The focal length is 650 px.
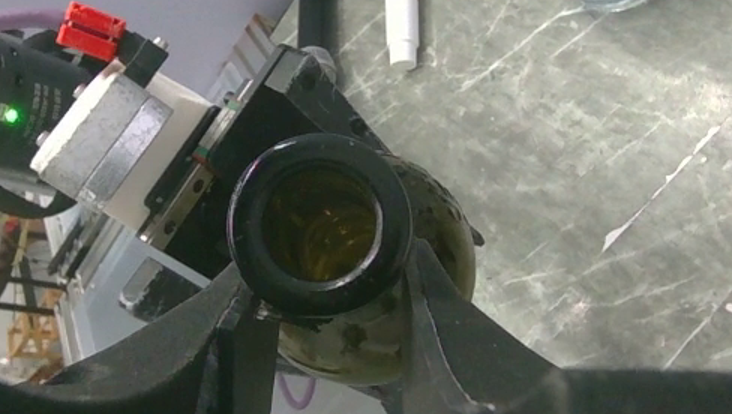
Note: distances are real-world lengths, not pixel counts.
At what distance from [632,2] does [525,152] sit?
13.7cm

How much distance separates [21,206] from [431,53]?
15.93 inches

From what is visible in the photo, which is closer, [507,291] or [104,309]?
[507,291]

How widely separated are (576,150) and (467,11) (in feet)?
0.609

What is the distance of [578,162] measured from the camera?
0.487m

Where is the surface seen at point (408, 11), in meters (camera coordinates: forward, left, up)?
(0.617, -0.041, 0.189)

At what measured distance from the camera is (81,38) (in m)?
0.213

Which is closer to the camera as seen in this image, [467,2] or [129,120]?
[129,120]

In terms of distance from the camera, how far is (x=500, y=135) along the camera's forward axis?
541 mm

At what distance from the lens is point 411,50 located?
2.003 feet

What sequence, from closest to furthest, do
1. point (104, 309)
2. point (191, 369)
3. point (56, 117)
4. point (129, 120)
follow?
point (191, 369)
point (129, 120)
point (56, 117)
point (104, 309)

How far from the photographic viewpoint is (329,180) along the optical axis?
0.368ft

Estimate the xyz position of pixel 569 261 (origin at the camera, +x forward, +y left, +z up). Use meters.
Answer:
(0.477, -0.148, -0.039)

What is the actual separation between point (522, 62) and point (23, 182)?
395mm

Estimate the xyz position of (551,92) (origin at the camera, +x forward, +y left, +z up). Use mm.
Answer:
(516, -148, 92)

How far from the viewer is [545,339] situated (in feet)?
1.566

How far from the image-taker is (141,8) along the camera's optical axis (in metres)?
0.749

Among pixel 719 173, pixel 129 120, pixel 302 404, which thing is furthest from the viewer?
pixel 719 173

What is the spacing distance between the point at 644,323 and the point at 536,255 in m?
0.092

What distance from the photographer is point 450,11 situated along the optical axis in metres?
0.608

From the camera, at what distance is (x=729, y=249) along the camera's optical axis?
1.332 feet

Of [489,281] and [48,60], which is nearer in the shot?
[48,60]

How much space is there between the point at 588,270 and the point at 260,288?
40.4 centimetres
